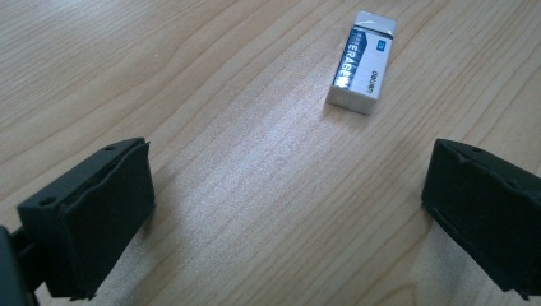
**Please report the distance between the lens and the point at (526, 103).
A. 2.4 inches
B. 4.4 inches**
B

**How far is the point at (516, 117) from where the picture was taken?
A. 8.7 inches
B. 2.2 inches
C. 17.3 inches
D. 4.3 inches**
D

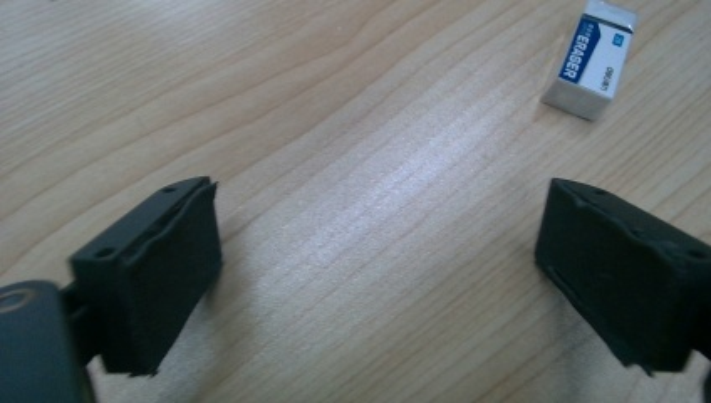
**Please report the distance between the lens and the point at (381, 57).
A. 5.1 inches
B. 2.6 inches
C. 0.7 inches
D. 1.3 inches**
A

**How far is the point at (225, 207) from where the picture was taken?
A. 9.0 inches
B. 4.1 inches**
B

